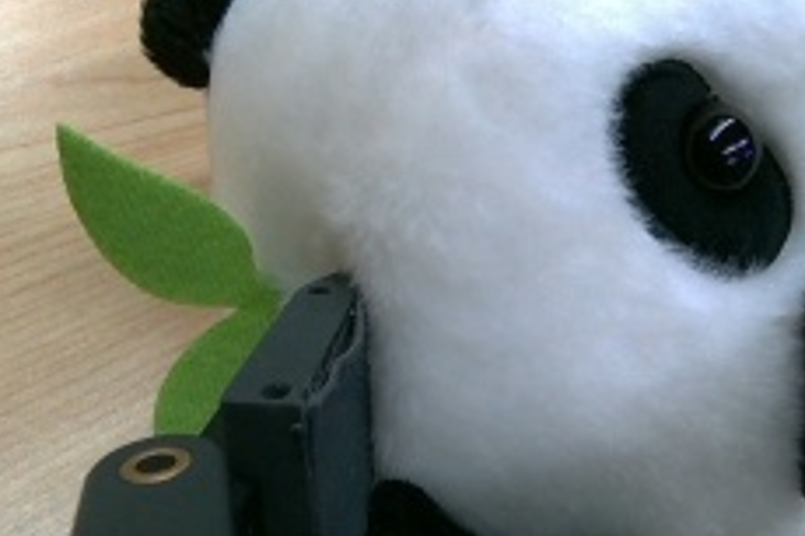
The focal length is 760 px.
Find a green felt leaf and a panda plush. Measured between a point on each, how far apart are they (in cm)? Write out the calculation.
Green felt leaf: pixel (169, 236), depth ≈ 12.7 cm
Panda plush: pixel (596, 113), depth ≈ 10.1 cm
Gap across the image ≈ 6.9 cm
Depth gap = 12.7 - 10.1 = 2.6 cm
Straight-line distance = √(gap across the image² + depth gap²) = √(6.9² + 2.6²) = 7.4 cm
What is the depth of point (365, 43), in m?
0.109
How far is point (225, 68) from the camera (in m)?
0.120
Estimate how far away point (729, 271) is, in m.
0.096
